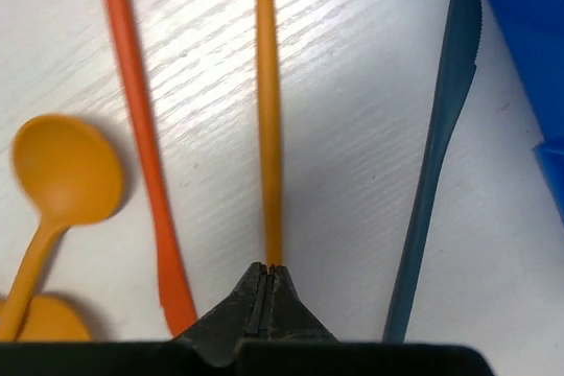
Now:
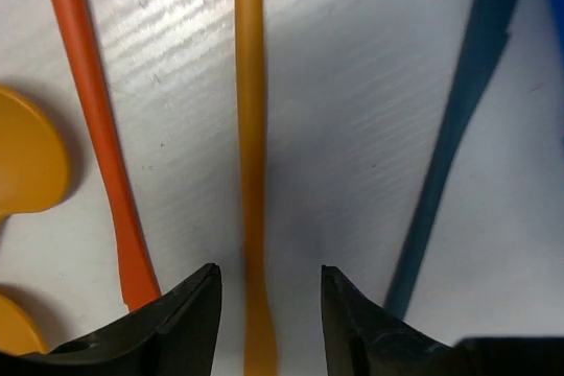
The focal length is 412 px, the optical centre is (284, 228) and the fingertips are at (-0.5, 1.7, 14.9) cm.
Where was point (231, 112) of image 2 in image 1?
[253, 136]
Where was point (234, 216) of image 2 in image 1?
[256, 225]
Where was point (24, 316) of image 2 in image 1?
[78, 321]
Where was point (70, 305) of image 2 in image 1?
[114, 310]
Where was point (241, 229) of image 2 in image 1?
[262, 236]
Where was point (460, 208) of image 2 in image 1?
[450, 212]
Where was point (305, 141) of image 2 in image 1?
[315, 158]
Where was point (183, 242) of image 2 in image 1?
[212, 250]
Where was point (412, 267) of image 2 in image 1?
[414, 264]
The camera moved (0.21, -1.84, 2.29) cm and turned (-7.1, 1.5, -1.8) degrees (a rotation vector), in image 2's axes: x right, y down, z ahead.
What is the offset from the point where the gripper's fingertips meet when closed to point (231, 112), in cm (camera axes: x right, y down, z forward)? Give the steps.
In image 1: (253, 136)
Lens distortion: small
Corrected for the turn = (253, 136) rotated by (7.1, -1.5, 1.8) degrees = (245, 79)
Disparity in y = 79 - 112 = -33 px
Pixels from centre = 79 - 228 = -149 px
Depth = (focal length × move down - pixels from centre × move ahead) / disparity = (412 × (-1.84) - (-149) × 2.29) / (-33) = (-758.08 - (-341.21)) / (-33) = -416.87 / (-33) = 12.6 cm
Right of the camera = (x - centre x) × depth / focal length = (231 - 284) × 12.6 / 412 = -1.6 cm
Down from the camera = (y - centre y) × depth / focal length = (112 - 228) × 12.6 / 412 = -3.5 cm
From the fingertips = (right, down, depth) - fingertips = (-1.6, -3.5, 12.6) - (-0.5, 1.7, 14.9) = (-1.1, -5.2, -2.3) cm
Between the fingers? no
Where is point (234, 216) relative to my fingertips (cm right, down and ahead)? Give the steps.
In image 1: (256, 225)
Lens distortion: small
Corrected for the turn = (256, 225) rotated by (7.1, -1.5, 1.8) degrees = (246, 173)
Disparity in y = 173 - 216 = -43 px
Pixels from centre = 173 - 228 = -55 px
Depth = (focal length × move down - pixels from centre × move ahead) / disparity = (412 × (-1.84) - (-55) × 2.29) / (-43) = (-758.08 - (-125.95)) / (-43) = -632.13 / (-43) = 14.7 cm
Right of the camera = (x - centre x) × depth / focal length = (234 - 284) × 14.7 / 412 = -1.8 cm
Down from the camera = (y - centre y) × depth / focal length = (216 - 228) × 14.7 / 412 = -0.4 cm
From the fingertips = (right, down, depth) - fingertips = (-1.8, -0.4, 14.7) - (-0.5, 1.7, 14.9) = (-1.3, -2.1, -0.2) cm
Between the fingers? maybe
